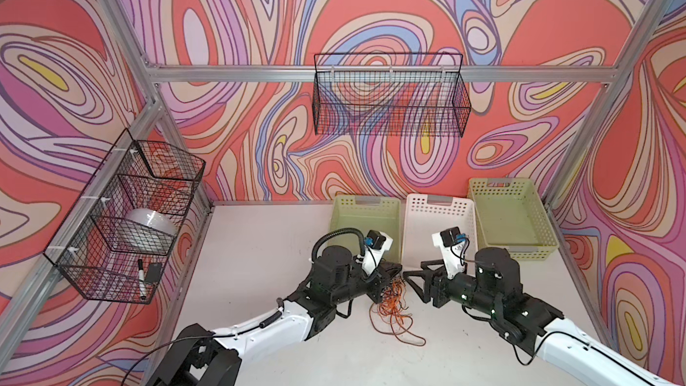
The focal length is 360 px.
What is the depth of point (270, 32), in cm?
87.3
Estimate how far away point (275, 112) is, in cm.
103.1
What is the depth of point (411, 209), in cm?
119.0
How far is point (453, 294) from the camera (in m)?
0.675
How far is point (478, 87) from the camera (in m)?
0.997
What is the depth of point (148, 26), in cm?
84.4
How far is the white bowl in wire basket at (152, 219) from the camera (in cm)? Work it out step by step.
Endpoints: (127, 210), (177, 228)
True size ≈ 11.5 cm
Apparent size = √((177 − 127)² + (228 − 210)²) = 53 px
Depth = focal length × true size / apparent size = 360 × 11.5 / 53 = 78.1 cm
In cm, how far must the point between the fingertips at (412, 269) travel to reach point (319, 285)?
21.6
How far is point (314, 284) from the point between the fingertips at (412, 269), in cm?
22.2
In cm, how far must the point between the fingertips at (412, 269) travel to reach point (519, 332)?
25.9
